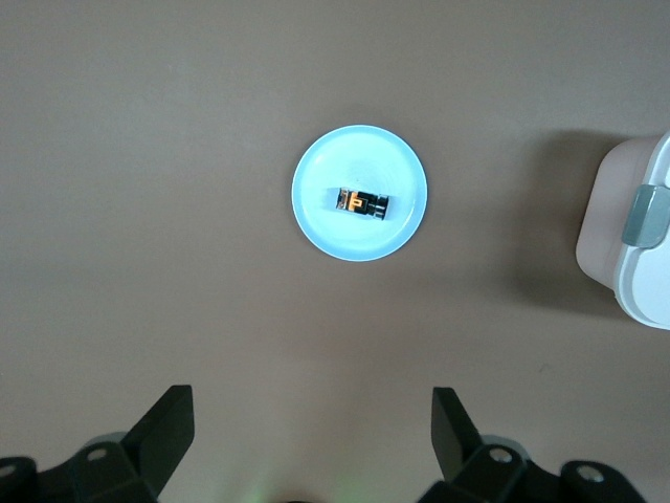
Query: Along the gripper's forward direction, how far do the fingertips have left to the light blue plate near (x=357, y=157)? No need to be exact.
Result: ~41 cm
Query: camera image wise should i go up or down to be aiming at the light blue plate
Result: Up
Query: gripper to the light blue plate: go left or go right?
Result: Right
